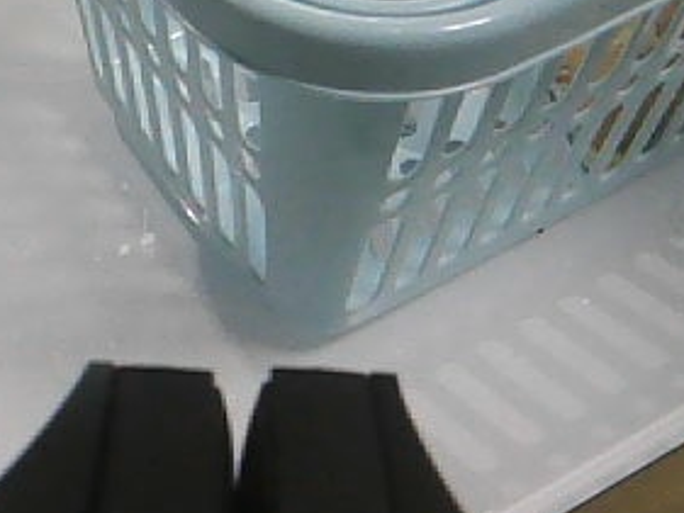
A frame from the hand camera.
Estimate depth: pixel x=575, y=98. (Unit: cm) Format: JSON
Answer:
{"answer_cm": 37.1}
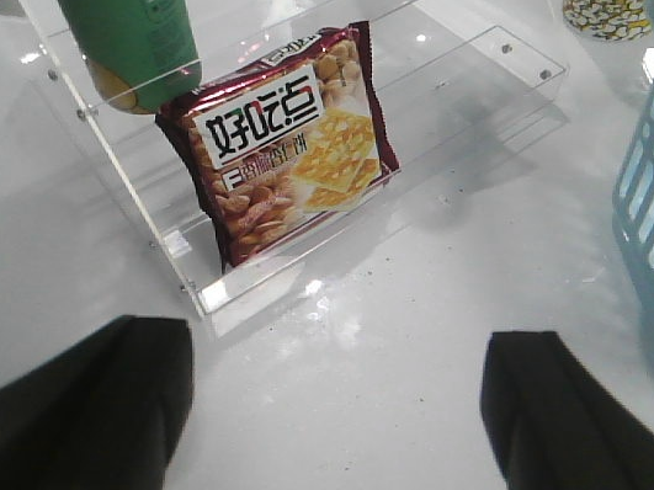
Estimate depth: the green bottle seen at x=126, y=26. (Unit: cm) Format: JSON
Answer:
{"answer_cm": 32.5}
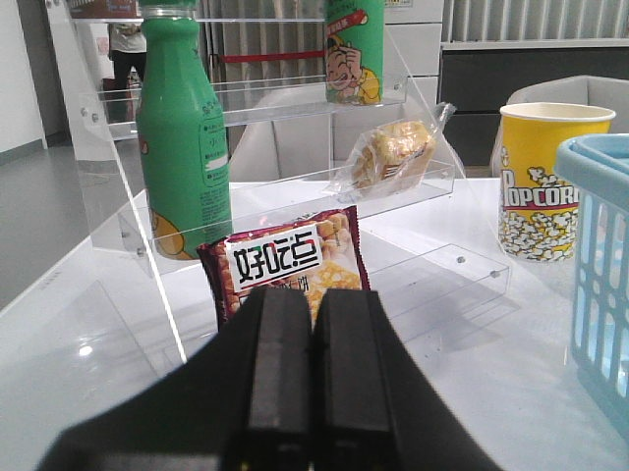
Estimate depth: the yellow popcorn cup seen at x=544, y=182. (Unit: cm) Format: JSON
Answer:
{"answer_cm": 54.9}
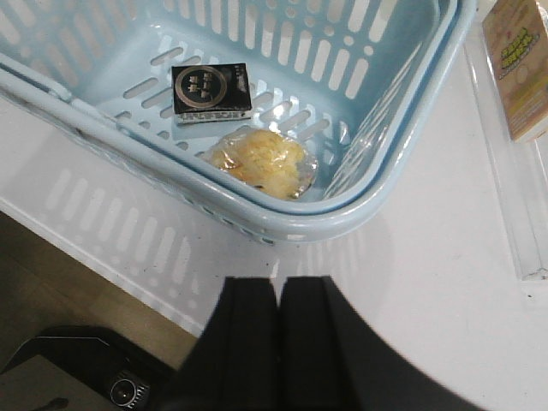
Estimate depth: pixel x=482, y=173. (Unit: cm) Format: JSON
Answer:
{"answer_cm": 43.1}
